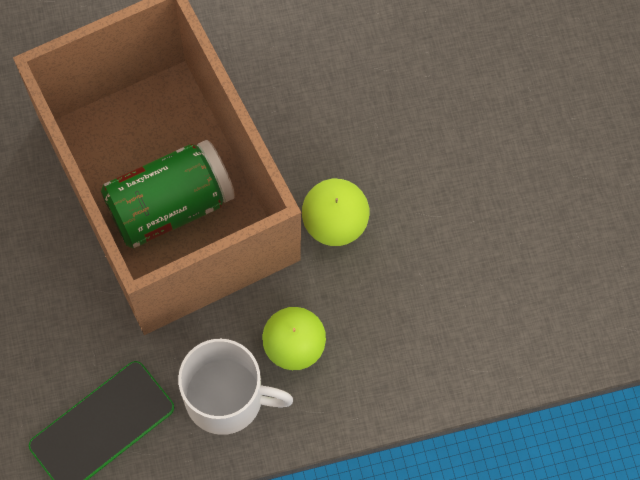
How far does the point at (128,235) lie from the point of view of this shot (cm)? No need to be exact.

Approx. 163 cm

Judging from the image, how far is the jar @ (168,193) from the phone @ (102,425) (cm)? No need to be exact.

Approx. 27 cm

The phone @ (102,425) — depth (cm)? No need to be exact.

Approx. 162 cm

camera to the mug @ (225,387) distance pls
Give it in cm. No need to be exact.

Approx. 164 cm

What is the distance between the camera and the point at (166,322) (cm)? No need to be exact.

Approx. 166 cm

If you measured straight from the mug @ (225,387) to the point at (120,78) with a ruler, what would you get (cm)? No need to be exact.

Approx. 39 cm

Guess how far the jar @ (168,193) is from the lens. Give it in cm. No need to be exact.

Approx. 163 cm

